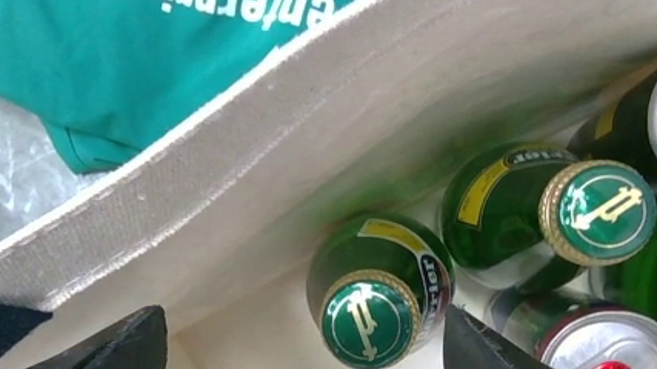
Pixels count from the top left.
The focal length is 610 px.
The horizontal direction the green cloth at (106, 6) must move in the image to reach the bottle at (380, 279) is right.
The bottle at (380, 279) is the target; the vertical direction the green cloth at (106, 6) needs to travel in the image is down.
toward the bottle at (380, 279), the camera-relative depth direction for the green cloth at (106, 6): closer
